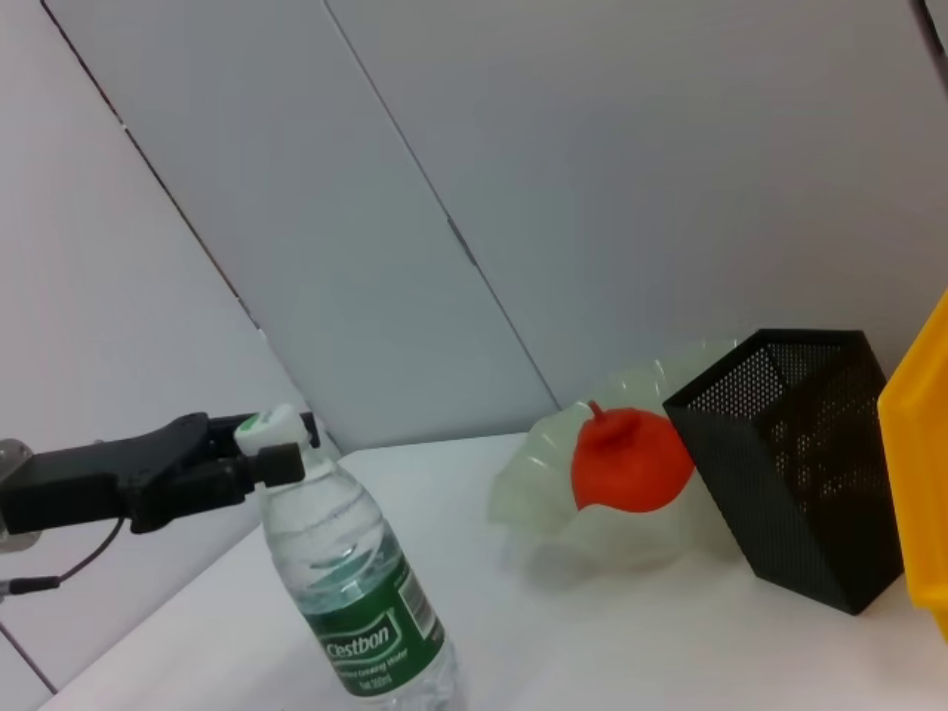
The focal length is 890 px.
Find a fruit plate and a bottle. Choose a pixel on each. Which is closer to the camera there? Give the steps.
Fruit plate: pixel (531, 492), depth ≈ 61.8 cm
Bottle: pixel (350, 581), depth ≈ 43.8 cm
Compare the depths: 43.8 < 61.8
Closer: bottle
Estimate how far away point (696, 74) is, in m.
0.55
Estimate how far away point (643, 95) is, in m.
0.58
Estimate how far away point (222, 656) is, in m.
0.75
